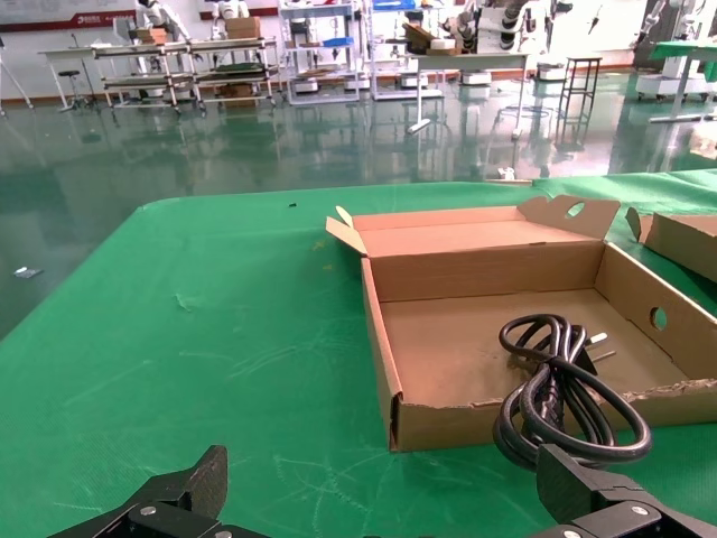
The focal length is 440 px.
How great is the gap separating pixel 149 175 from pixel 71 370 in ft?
9.864

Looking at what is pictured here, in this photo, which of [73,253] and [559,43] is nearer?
[73,253]

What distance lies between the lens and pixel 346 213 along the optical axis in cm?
61.4

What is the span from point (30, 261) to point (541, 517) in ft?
8.024

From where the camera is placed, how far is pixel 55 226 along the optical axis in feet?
7.785

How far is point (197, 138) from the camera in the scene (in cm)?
374.4

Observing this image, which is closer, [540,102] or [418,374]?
[418,374]

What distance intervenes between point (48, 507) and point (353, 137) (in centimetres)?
352.9

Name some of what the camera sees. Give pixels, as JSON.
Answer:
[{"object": "cord", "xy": [561, 393]}]

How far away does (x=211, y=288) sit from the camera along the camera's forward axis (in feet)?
1.621

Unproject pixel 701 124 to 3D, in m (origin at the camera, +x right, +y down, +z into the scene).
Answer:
(2.738, -1.121, 3.436)

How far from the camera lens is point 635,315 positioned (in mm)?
398

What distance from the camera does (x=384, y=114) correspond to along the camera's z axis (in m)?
4.159

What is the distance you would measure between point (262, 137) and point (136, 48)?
181.9cm

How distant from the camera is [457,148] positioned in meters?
3.184

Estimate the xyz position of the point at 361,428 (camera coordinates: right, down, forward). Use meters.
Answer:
(0.004, 0.114, 0.311)

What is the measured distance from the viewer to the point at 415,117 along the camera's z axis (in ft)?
13.179

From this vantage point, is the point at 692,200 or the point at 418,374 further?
the point at 692,200
